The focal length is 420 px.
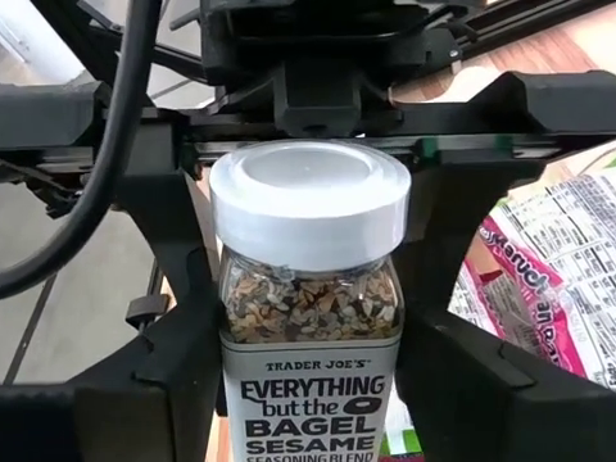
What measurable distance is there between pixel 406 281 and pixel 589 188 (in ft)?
0.525

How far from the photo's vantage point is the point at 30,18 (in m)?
3.257

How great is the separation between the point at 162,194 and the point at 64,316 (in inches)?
85.66

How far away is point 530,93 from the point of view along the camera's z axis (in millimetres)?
113

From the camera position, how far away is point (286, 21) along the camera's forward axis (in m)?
0.105

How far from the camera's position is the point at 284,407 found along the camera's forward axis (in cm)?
9.3

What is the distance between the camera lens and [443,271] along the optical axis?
127 mm

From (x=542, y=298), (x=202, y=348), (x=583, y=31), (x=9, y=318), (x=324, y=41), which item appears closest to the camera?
(x=202, y=348)

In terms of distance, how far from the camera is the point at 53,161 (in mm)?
106

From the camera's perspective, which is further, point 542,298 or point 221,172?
point 542,298

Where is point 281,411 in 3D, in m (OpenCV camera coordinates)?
(-0.006, 0.041, 0.094)

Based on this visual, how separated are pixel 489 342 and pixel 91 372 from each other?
6.6 centimetres

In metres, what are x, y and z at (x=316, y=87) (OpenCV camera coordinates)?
(0.002, -0.037, 0.109)

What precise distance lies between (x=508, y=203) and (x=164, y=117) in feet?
0.693

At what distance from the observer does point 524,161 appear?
0.114 m

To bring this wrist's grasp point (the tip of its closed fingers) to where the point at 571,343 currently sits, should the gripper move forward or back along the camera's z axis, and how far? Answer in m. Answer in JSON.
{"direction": "forward", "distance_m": 0.095}

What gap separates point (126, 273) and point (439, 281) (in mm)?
2023

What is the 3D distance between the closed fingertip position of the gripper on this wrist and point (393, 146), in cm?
5.7

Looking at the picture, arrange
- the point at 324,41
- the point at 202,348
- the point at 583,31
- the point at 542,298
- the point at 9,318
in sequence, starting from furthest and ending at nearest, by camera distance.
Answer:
the point at 9,318 → the point at 583,31 → the point at 542,298 → the point at 324,41 → the point at 202,348

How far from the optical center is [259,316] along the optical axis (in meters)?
0.084

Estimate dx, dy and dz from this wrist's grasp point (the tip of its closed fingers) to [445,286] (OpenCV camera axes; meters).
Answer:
(0.040, -0.003, 0.018)

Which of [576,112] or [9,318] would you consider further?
[9,318]

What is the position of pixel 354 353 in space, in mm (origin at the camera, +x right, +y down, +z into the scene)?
(10, 26, 89)

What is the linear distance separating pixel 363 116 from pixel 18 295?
262.7cm

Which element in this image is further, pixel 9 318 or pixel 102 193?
pixel 9 318

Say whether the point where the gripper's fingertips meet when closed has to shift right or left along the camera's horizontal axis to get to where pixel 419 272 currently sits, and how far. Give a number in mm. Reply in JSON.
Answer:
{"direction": "right", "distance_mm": 31}

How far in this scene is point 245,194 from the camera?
0.082 metres
